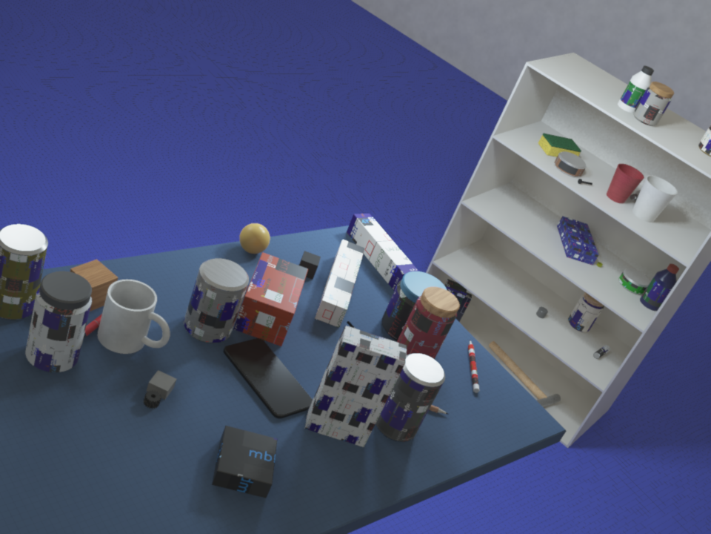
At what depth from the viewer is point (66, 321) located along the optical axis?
117.2 cm

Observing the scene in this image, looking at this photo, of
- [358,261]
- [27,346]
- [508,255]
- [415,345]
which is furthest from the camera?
[508,255]

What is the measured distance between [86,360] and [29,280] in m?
0.132

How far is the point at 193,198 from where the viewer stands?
3.136m

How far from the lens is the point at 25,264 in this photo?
4.012 ft

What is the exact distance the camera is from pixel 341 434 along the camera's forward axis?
130.2 centimetres

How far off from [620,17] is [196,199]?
2429 millimetres

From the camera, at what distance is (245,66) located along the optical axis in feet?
13.561

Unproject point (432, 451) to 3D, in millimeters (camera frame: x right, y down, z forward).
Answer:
(113, 271, 1355)

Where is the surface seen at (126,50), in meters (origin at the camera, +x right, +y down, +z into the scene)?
(-0.961, -0.908, 3.860)

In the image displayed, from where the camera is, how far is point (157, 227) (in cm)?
293.2

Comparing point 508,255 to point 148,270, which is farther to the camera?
point 508,255

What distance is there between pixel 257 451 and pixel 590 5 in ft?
12.643

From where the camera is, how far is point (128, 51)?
385.6cm

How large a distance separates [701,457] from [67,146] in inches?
91.53

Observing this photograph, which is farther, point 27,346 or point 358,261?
point 358,261

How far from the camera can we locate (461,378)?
1.519 meters
